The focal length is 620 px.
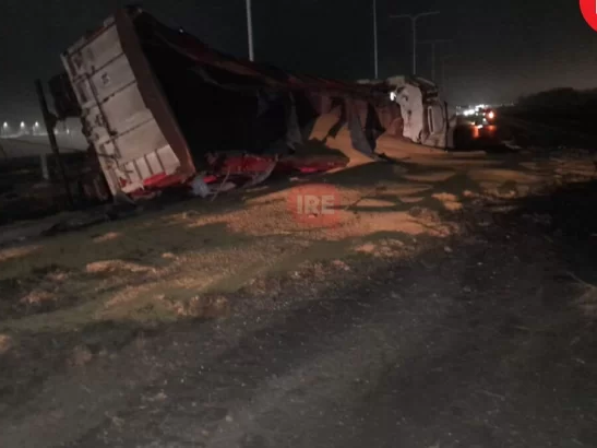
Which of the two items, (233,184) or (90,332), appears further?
(233,184)

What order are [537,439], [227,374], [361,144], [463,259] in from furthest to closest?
[361,144], [463,259], [227,374], [537,439]

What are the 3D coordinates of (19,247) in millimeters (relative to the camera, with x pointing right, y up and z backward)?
(-3685, -309, -8231)

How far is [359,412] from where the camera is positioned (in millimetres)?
3879

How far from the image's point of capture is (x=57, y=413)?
399 centimetres

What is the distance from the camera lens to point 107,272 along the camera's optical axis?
6.90m

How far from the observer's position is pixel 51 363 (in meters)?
4.68

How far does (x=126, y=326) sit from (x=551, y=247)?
5175mm

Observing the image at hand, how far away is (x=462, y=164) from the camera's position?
15.6 m

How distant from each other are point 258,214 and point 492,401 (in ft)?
20.0

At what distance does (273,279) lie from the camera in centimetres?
645

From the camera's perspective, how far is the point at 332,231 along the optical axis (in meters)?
8.43

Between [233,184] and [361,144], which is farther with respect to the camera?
[361,144]

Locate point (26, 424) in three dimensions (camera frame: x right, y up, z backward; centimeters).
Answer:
(-169, -125, -388)

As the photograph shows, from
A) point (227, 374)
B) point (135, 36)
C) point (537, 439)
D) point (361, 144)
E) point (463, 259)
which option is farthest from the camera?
point (361, 144)

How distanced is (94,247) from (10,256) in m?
0.98

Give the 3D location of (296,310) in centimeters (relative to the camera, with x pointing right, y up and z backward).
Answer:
(-2, -79, -562)

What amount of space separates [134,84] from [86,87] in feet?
4.34

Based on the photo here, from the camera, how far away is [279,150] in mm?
12653

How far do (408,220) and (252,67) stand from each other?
562 centimetres

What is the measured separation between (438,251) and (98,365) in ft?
14.2

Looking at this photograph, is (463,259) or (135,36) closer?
(463,259)

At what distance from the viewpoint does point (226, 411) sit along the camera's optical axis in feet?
12.9
